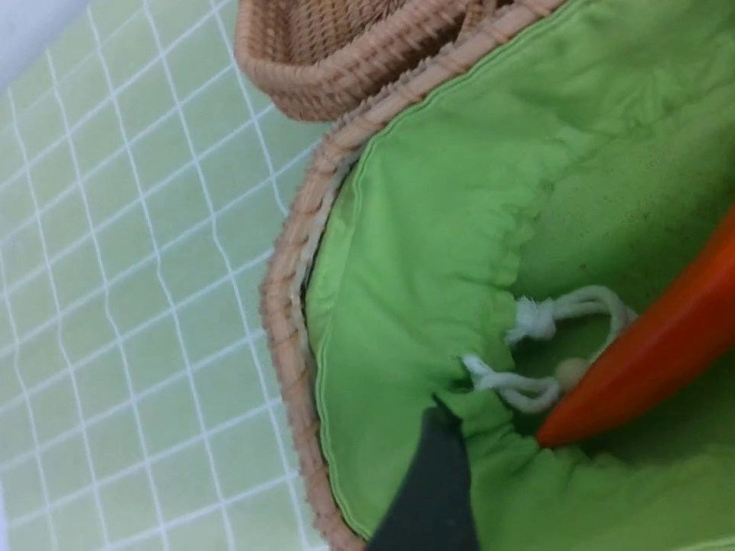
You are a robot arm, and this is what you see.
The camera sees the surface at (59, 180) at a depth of 47.0 centimetres.
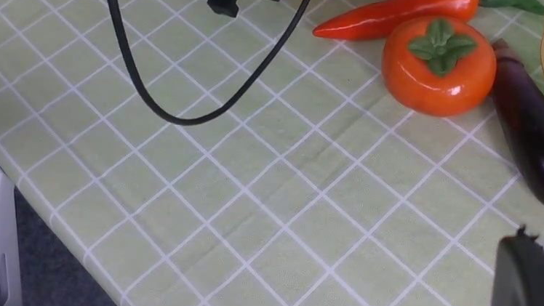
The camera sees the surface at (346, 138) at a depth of 53.7 centimetres.
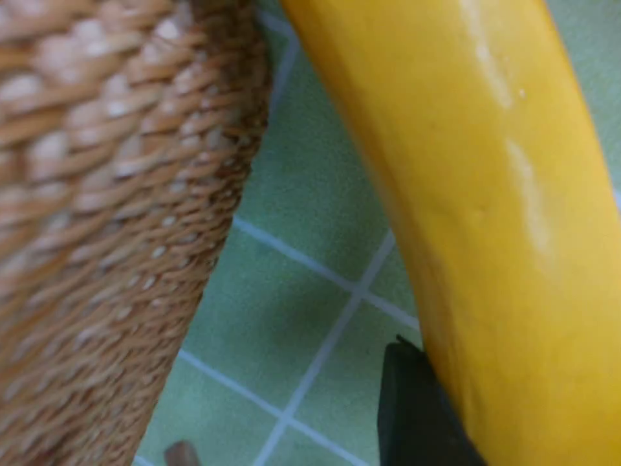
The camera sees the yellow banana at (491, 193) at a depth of 7.5 centimetres.
